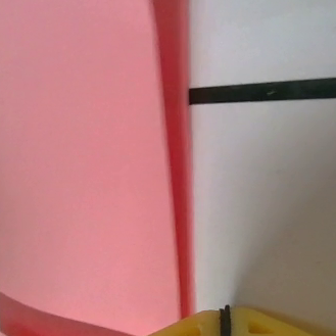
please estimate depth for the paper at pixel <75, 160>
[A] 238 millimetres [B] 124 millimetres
[B]
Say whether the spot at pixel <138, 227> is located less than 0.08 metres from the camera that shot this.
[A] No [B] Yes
[A]
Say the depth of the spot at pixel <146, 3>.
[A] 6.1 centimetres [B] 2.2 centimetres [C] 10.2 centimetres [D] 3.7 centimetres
[C]
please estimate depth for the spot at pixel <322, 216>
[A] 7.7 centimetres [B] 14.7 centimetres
[A]
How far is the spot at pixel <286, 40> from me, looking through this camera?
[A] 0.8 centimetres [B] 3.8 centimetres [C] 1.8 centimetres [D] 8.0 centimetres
[D]
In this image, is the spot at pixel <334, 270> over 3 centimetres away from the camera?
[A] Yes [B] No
[A]
